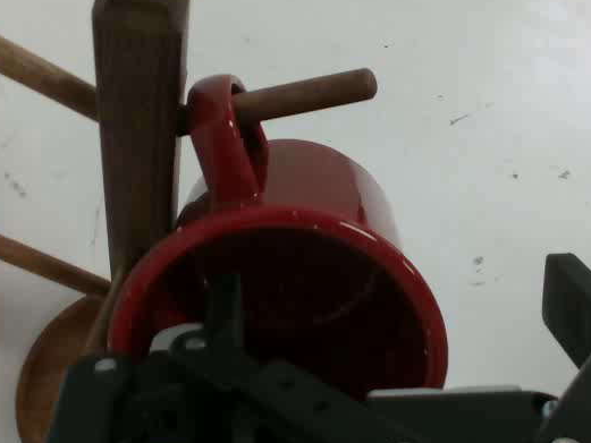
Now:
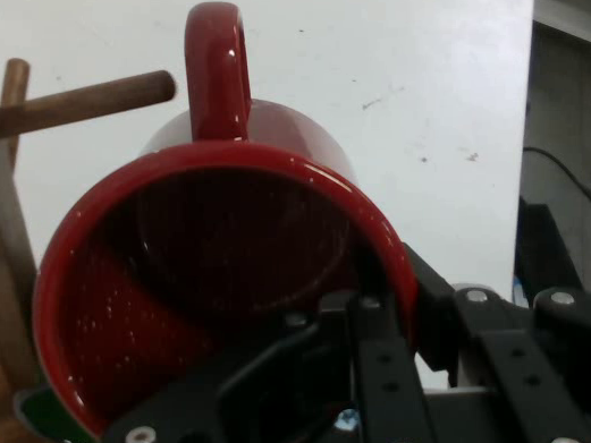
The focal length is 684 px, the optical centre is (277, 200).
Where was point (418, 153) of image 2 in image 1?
[508, 169]
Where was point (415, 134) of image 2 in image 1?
[504, 150]
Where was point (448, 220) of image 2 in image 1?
[542, 239]
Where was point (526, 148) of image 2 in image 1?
hidden
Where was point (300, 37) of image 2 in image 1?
[384, 51]
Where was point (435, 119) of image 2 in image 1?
[523, 136]
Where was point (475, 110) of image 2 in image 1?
[564, 128]
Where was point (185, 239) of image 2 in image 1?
hidden
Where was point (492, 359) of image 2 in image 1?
on the gripper
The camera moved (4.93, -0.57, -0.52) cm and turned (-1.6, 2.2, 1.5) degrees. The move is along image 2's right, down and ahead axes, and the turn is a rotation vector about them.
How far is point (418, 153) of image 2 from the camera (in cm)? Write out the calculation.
Same point in image 1: (508, 169)
Lens distortion: small
With the camera's turn undone = (508, 169) rotated by (1.6, -2.2, -1.5) degrees = (478, 145)
Disparity in x = 478 - 418 = 60 px
Pixels from centre = 478 - 277 = 201 px
Depth = (focal length * move right - pixels from centre * move ahead) / disparity = (684 * 4.93 - 201 * (-0.52)) / 60 = (3372.12 - (-104.52)) / 60 = 3476.64 / 60 = 57.9 cm
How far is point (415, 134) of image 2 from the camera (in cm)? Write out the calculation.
Same point in image 1: (504, 150)
Lens distortion: small
With the camera's turn undone = (504, 150) rotated by (1.6, -2.2, -1.5) degrees = (474, 126)
Disparity in x = 474 - 415 = 59 px
Pixels from centre = 474 - 277 = 197 px
Depth = (focal length * move right - pixels from centre * move ahead) / disparity = (684 * 4.93 - 197 * (-0.52)) / 59 = (3372.12 - (-102.44)) / 59 = 3474.56 / 59 = 58.9 cm
